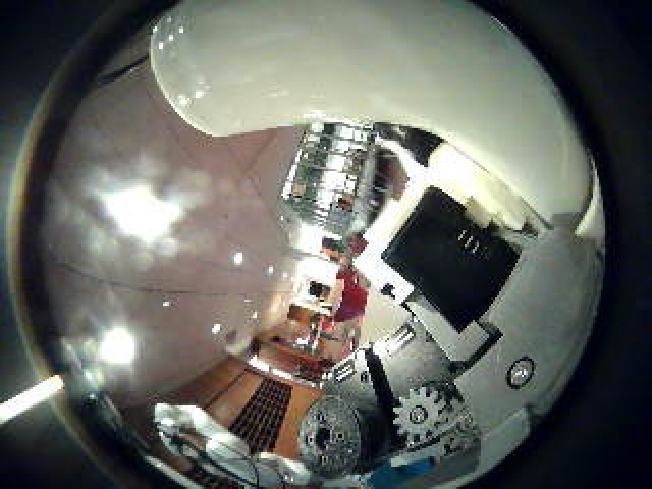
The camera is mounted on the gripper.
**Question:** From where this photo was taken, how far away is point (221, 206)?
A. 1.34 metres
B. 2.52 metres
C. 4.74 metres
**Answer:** B

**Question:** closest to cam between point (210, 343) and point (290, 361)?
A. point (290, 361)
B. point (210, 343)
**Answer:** B

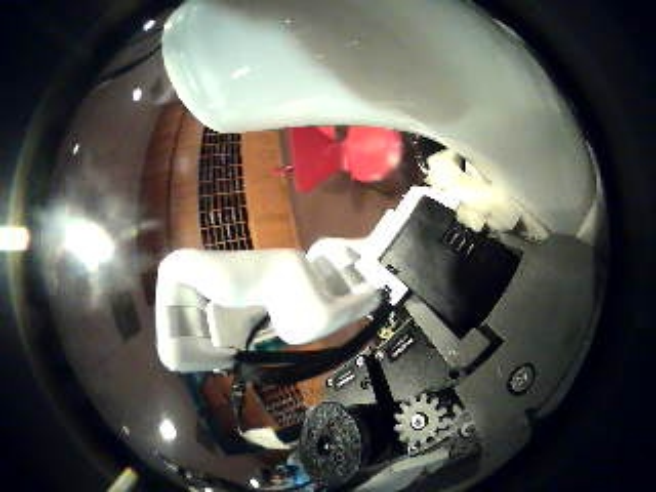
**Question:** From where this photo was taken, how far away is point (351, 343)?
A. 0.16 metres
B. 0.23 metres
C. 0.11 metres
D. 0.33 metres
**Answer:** B

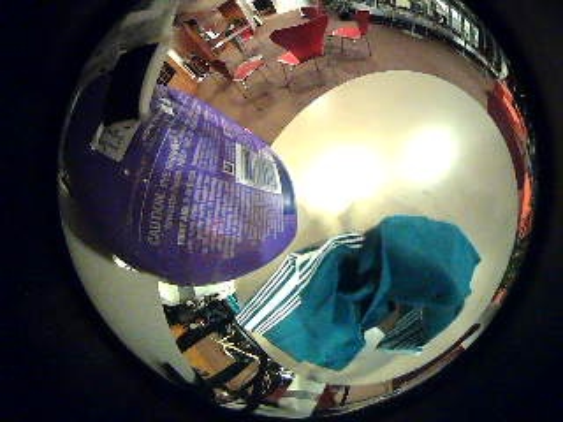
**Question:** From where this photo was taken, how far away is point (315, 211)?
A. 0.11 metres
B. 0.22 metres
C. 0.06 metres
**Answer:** B

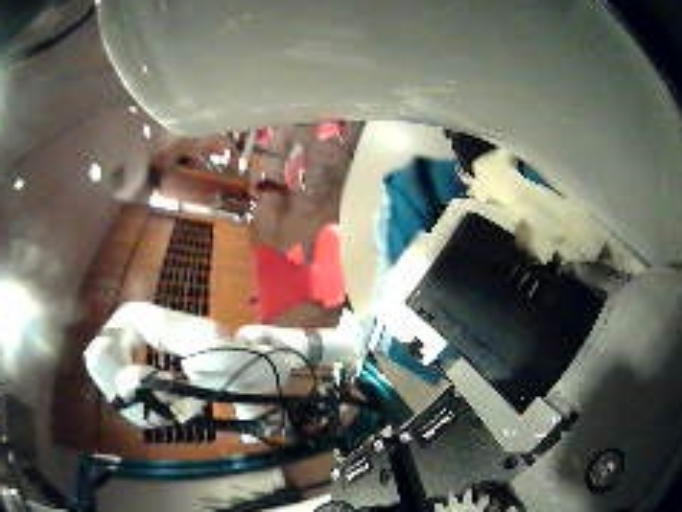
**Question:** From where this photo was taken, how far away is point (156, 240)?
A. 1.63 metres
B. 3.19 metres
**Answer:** B

